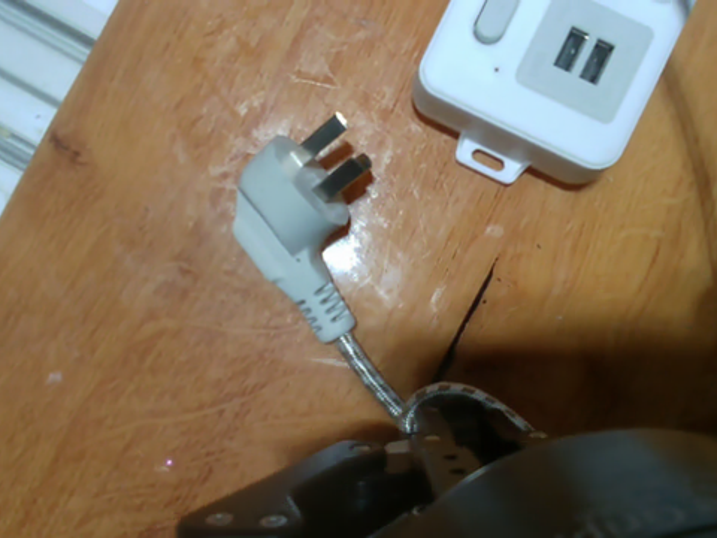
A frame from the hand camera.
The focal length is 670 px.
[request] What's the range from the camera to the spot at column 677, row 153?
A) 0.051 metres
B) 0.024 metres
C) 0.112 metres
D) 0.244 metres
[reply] D
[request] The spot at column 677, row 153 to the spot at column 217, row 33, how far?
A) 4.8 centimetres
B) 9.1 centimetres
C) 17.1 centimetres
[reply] C
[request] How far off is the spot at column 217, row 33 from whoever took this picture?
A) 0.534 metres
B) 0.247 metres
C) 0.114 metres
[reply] B
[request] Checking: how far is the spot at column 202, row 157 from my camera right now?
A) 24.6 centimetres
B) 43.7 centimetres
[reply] A
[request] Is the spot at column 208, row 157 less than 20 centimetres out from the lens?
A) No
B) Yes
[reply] A
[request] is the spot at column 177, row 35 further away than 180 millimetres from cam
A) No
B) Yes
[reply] B
